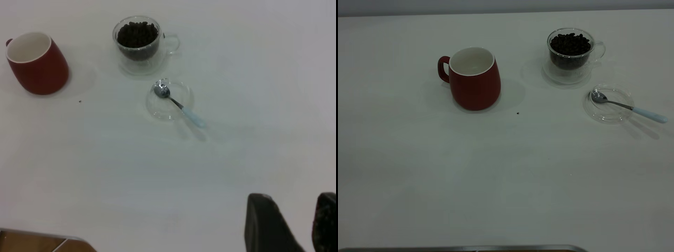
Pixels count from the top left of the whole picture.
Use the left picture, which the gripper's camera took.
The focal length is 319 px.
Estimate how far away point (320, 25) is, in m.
0.634
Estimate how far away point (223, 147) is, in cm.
51.2
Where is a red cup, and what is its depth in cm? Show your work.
Pixel: (37, 64)
Edges: (14, 74), (61, 51)
Size in pixels = √((61 - 14)² + (74 - 51)²) = 52 px
Real size ≈ 9.0 cm
Distance from the camera = focal length × real size / size in pixels = 319 × 9.0 / 52 = 55.2 cm
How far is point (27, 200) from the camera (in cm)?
48.9
